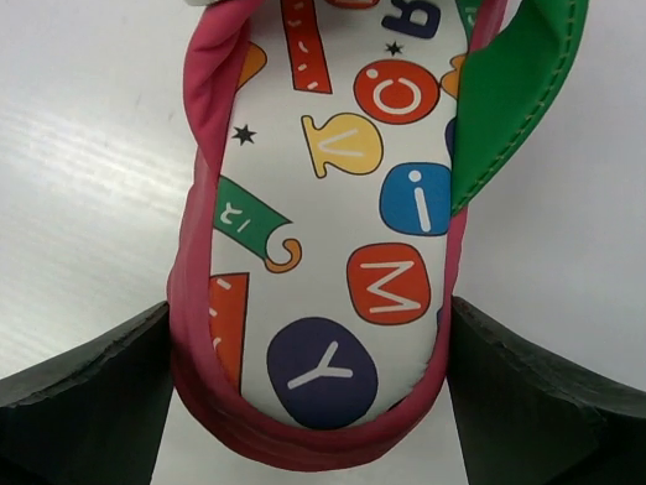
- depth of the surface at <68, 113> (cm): 22
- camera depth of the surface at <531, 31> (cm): 11
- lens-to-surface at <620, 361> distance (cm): 21
